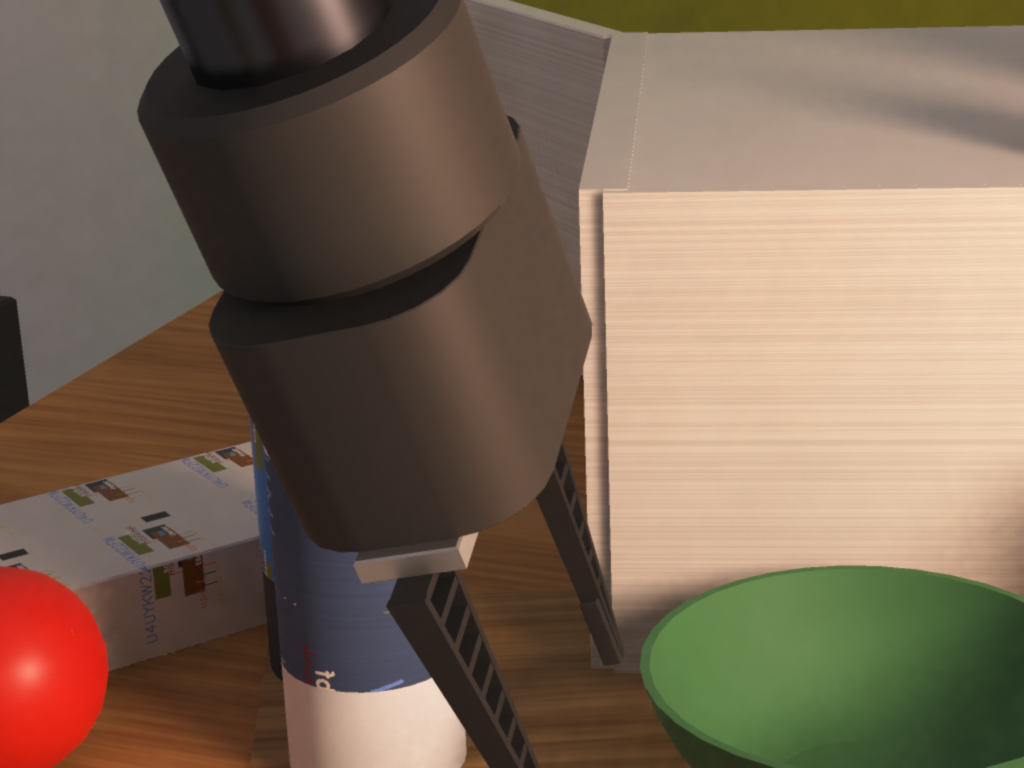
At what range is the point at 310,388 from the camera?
40.4 centimetres

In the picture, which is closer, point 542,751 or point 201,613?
point 542,751

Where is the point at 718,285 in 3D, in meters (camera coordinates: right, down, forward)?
(0.070, -0.033, 0.695)

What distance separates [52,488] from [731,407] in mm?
367

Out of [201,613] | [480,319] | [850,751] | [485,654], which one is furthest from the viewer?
[201,613]

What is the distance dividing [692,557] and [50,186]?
2639 millimetres

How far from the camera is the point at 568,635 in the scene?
2.552ft

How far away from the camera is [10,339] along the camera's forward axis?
2.09 metres

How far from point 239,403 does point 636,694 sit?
0.37 metres

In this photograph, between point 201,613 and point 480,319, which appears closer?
point 480,319

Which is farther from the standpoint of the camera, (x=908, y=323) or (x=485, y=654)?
(x=908, y=323)

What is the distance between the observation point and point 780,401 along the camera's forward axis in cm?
70.7

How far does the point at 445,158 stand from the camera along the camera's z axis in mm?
397

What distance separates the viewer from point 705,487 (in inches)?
28.36

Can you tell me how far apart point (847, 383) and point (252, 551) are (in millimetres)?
238

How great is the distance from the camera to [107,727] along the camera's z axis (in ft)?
2.38

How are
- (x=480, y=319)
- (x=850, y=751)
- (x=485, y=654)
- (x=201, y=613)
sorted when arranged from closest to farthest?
(x=480, y=319) < (x=485, y=654) < (x=850, y=751) < (x=201, y=613)

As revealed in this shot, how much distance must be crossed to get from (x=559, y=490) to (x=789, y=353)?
0.697ft

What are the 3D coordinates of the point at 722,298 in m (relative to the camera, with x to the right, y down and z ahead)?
(0.071, -0.029, 0.696)

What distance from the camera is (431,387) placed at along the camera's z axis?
401 millimetres

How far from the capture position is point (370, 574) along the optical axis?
16.75 inches

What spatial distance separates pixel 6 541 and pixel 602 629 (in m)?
0.34

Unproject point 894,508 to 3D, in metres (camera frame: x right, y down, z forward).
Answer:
(0.133, 0.043, 0.717)
